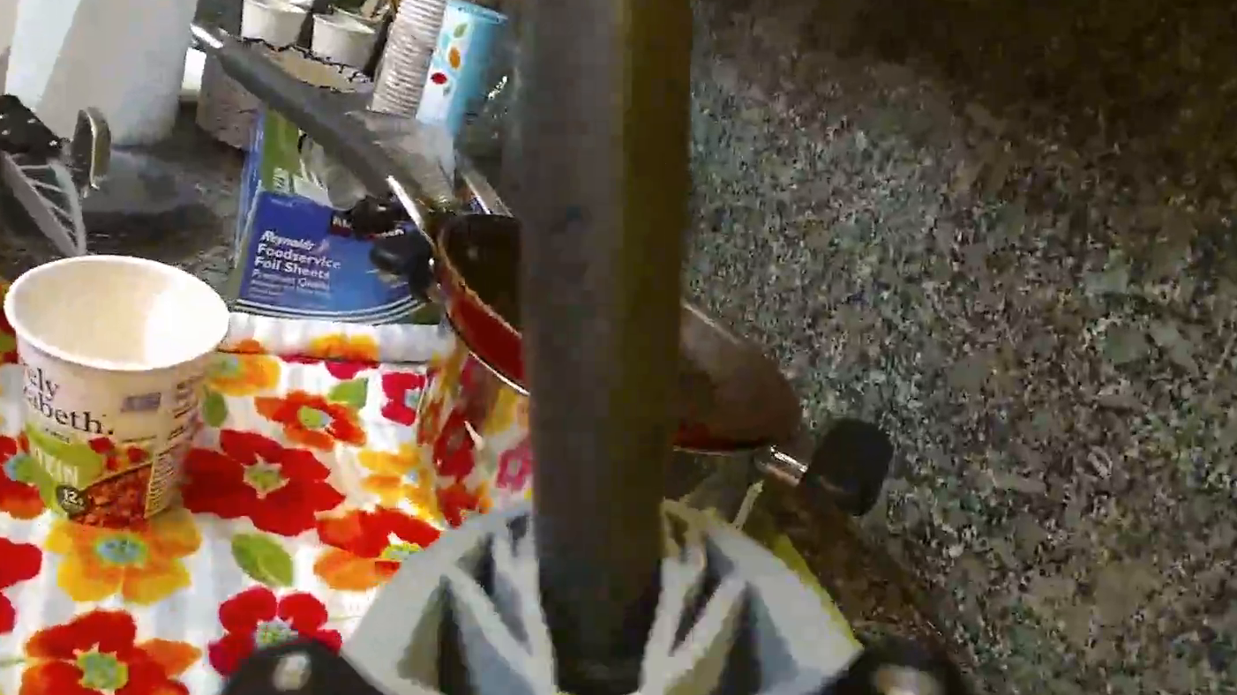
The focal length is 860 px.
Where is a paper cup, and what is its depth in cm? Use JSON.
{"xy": [102, 369], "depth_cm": 31.6}
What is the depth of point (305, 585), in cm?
36.6
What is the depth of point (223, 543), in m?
0.372
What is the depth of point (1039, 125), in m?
0.478
